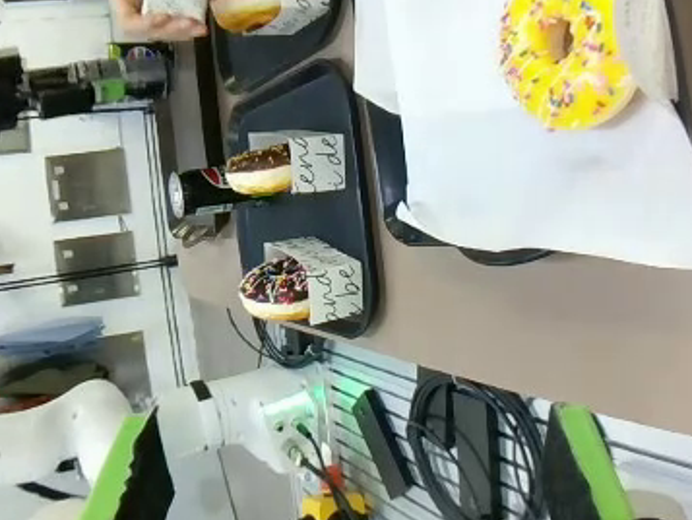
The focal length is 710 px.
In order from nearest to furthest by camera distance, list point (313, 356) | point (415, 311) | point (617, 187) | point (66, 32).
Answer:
point (617, 187)
point (415, 311)
point (313, 356)
point (66, 32)

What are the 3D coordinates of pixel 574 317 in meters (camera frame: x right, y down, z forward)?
(0.141, 0.036, 0.420)

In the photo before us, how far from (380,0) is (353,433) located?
24.21 inches

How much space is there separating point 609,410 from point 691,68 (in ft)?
0.674

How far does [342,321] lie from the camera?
0.625 m

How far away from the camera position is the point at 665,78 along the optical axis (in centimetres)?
28.1

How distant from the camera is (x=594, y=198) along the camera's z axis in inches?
13.43

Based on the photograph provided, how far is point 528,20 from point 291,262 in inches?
13.98

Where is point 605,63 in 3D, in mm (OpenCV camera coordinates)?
(118, -88, 298)

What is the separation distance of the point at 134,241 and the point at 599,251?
8.435ft

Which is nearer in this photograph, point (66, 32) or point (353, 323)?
point (353, 323)

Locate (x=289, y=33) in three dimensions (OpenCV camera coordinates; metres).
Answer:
(-0.052, -0.211, 0.637)

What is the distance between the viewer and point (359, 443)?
93.2 centimetres

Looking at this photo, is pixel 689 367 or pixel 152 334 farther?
pixel 152 334

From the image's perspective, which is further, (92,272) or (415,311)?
(92,272)

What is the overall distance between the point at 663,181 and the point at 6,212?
2633 millimetres

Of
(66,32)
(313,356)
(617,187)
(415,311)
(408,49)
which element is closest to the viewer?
(617,187)

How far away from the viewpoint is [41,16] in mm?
2288

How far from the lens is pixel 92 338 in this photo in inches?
107.07

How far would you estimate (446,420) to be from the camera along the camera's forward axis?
0.741 m

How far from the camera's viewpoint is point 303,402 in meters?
0.985

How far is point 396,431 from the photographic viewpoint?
33.14 inches

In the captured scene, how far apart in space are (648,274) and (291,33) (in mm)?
412
